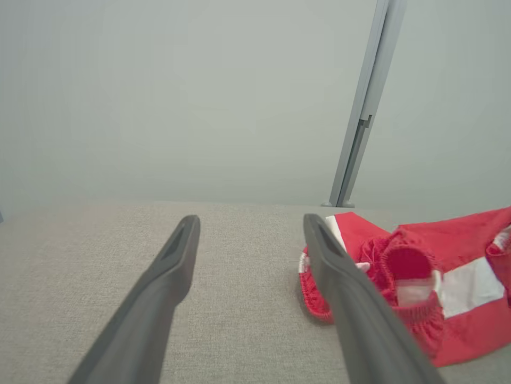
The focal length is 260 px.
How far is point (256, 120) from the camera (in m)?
0.66
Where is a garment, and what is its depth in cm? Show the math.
Position in the image: (458, 270)
Edges: (455, 218), (475, 357)
Apparent span = sqrt((475 - 455)**2 + (357 - 218)**2) = 140 px
Physical span ~ 13.8 cm
Depth = focal length * physical span / apparent span = 260 * 13.8 / 140 = 25.6 cm
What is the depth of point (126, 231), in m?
0.35
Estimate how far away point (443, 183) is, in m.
0.81
